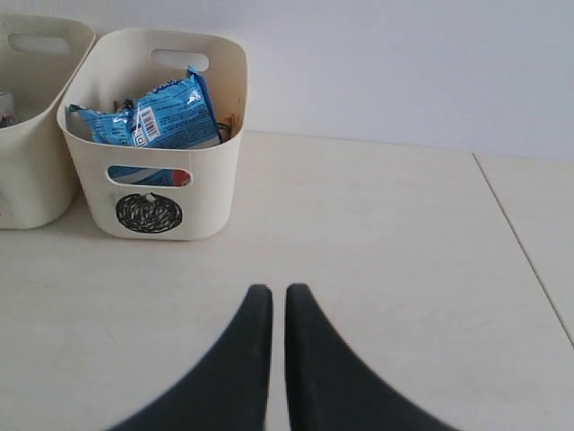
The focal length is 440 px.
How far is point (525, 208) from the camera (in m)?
0.614
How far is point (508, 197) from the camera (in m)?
0.628
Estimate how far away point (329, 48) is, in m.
0.587
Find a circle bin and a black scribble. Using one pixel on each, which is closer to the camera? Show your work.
Circle bin: pixel (42, 49), depth ~ 59.0 cm
Black scribble: pixel (150, 213), depth ~ 46.3 cm
Comparison: 46.3 < 59.0
Closer: black scribble
